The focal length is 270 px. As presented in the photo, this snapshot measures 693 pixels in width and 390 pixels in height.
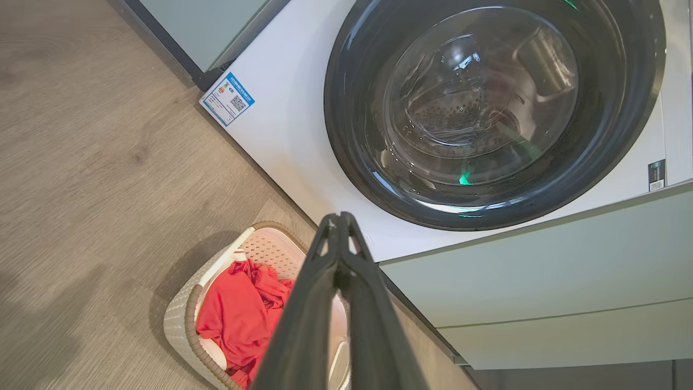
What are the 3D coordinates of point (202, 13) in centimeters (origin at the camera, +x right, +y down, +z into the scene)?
(-24.5, -29.7, 44.7)

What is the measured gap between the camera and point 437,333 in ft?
3.562

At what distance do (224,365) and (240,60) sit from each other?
503mm

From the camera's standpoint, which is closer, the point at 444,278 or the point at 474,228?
the point at 474,228

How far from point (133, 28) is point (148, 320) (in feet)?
1.851

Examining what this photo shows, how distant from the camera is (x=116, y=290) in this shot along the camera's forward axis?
1.215ft

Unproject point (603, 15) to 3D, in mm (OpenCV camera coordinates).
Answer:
(323, -214, 312)

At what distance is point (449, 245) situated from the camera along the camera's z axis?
0.644 metres

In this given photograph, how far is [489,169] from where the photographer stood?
1.629 feet

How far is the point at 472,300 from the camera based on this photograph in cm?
80.4

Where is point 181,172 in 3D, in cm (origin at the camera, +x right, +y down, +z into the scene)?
(-31.5, -2.7, 50.8)

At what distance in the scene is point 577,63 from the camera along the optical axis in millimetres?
366

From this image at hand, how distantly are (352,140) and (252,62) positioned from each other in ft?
0.738

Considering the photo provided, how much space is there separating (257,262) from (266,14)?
0.441 meters

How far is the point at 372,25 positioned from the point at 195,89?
0.443 metres

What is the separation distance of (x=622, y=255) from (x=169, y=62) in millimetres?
1095

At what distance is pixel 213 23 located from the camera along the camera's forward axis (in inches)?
17.88

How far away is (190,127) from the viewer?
0.557 metres

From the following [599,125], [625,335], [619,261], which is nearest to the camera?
[599,125]

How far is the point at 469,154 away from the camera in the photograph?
0.501 m

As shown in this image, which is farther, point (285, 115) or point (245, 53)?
point (285, 115)

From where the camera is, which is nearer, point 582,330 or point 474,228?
point 474,228

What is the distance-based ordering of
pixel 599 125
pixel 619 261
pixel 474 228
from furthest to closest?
pixel 619 261
pixel 474 228
pixel 599 125
